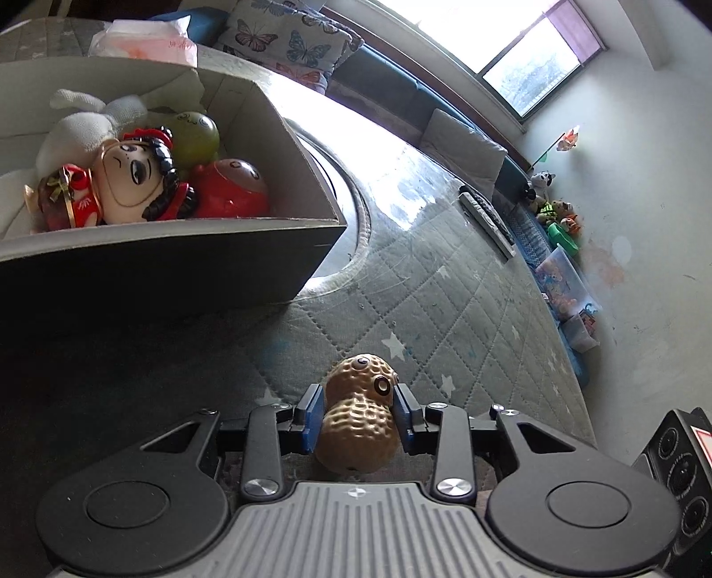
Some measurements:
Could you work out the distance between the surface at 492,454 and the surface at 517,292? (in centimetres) 48 cm
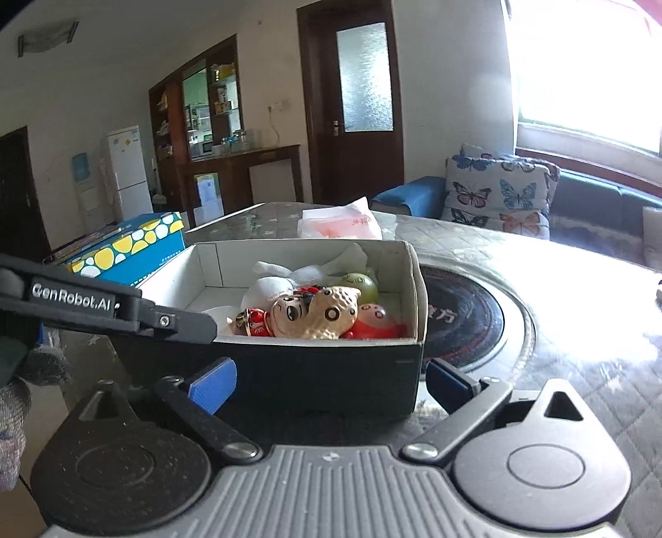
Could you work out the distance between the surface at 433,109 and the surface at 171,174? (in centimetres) 348 cm
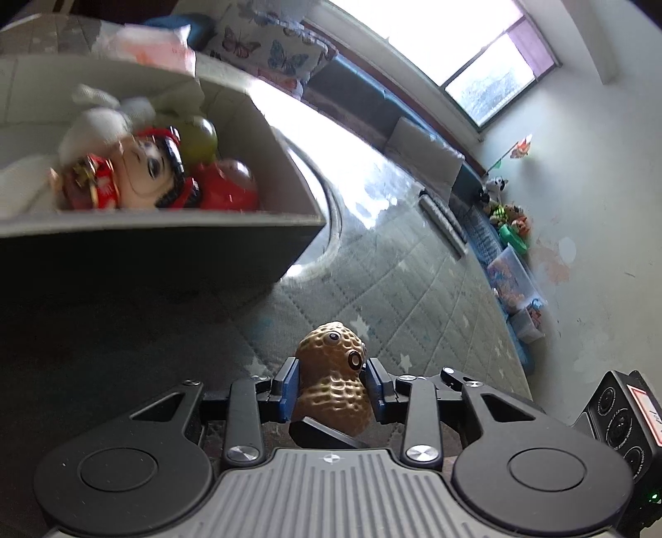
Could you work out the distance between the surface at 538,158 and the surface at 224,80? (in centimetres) 262 cm
